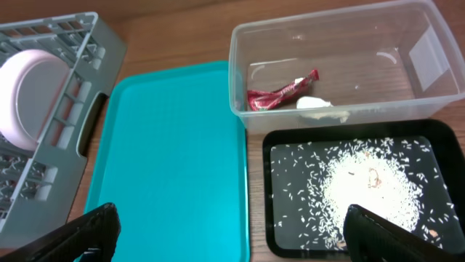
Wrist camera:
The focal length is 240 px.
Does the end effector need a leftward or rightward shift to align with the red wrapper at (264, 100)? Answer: right
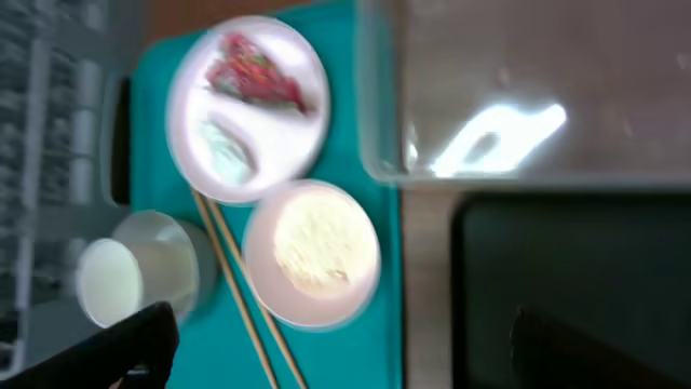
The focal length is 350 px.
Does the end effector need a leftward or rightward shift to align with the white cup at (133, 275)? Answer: left
